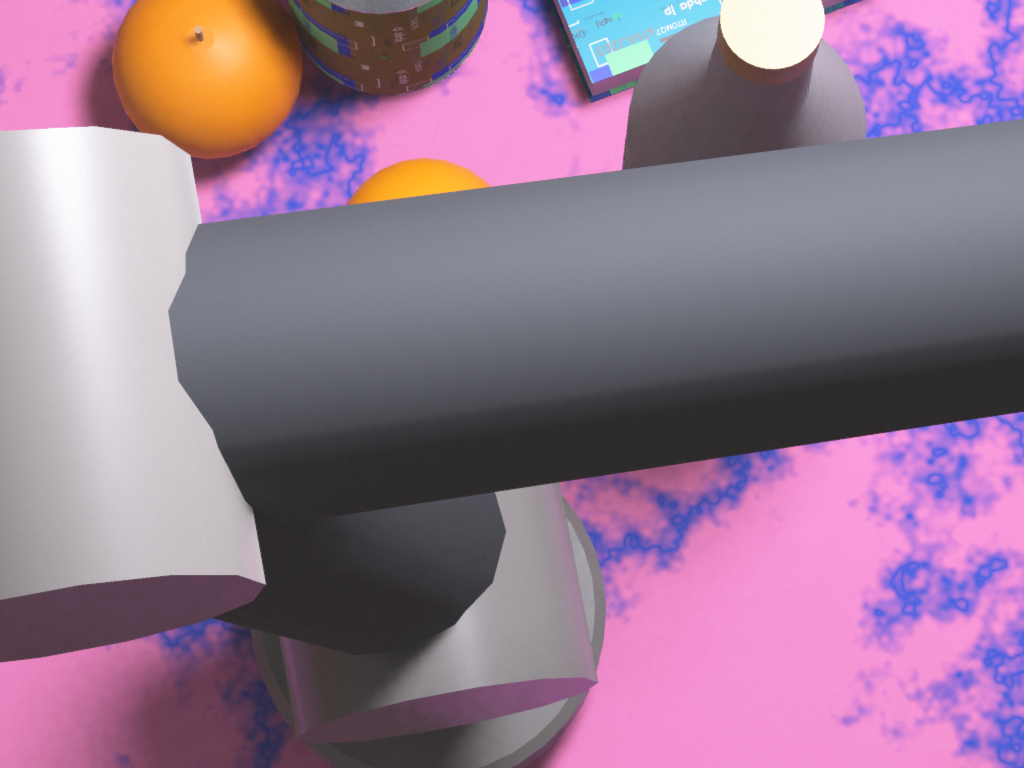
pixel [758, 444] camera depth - 0.886m
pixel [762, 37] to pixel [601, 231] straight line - 0.211m
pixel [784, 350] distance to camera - 0.866m
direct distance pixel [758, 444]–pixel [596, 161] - 0.482m
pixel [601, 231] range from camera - 0.860m
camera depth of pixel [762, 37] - 1.054m
